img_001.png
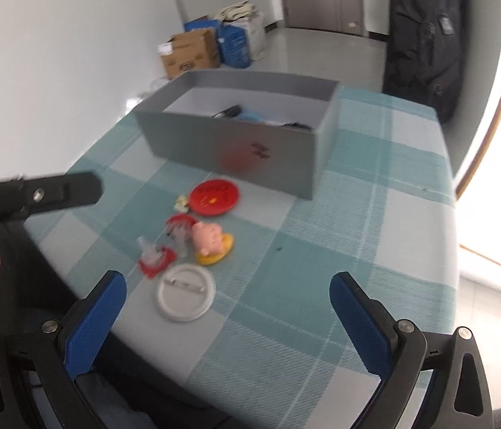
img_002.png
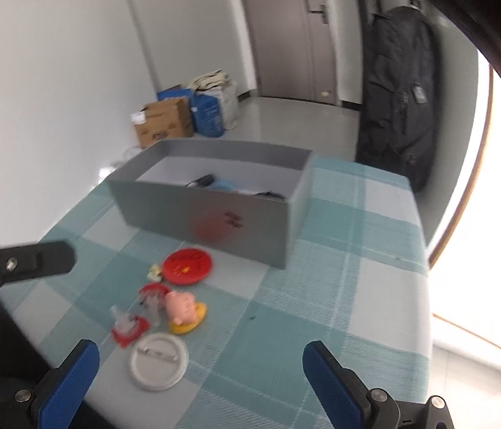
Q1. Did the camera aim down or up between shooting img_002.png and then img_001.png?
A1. down

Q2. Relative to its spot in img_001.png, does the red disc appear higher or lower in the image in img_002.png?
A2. lower

